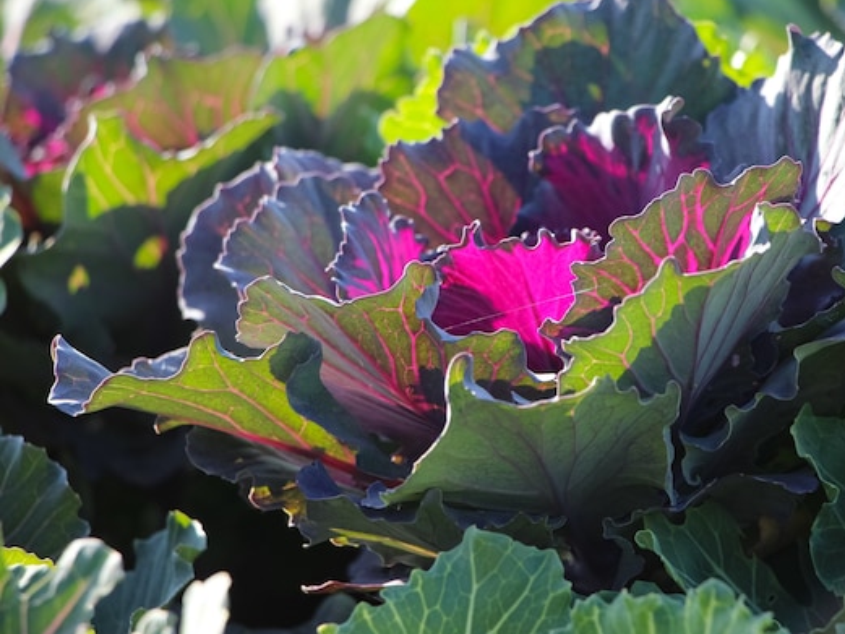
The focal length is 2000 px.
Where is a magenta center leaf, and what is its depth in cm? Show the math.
Position in the image: (612, 166)
Endpoints: (521, 209), (699, 127)
Size in pixels = √((699 − 521)² + (209 − 127)²) = 196 px
Physical size ≈ 6.8 cm
Depth = focal length × physical size ÷ size in pixels = 2000 × 6.8 ÷ 196 = 69.4 cm
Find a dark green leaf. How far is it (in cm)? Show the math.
Position in the image: (547, 451)
Endpoints: (417, 461), (670, 448)
Size in pixels = √((670 − 417)² + (461 − 448)²) = 253 px
Physical size ≈ 7.6 cm
Depth = focal length × physical size ÷ size in pixels = 2000 × 7.6 ÷ 253 = 60.1 cm
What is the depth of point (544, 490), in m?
0.624
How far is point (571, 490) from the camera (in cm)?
62.6
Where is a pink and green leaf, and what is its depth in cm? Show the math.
Position in the image: (381, 351)
Endpoints: (242, 305), (534, 386)
Size in pixels = √((534 − 242)² + (386 − 305)²) = 303 px
Physical size ≈ 9.4 cm
Depth = focal length × physical size ÷ size in pixels = 2000 × 9.4 ÷ 303 = 62.0 cm
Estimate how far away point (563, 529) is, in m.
0.649
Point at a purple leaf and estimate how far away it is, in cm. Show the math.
Position in the image: (587, 62)
Endpoints: (441, 85), (701, 46)
Size in pixels = √((701 − 441)² + (85 − 46)²) = 263 px
Physical size ≈ 9.6 cm
Depth = focal length × physical size ÷ size in pixels = 2000 × 9.6 ÷ 263 = 73.0 cm
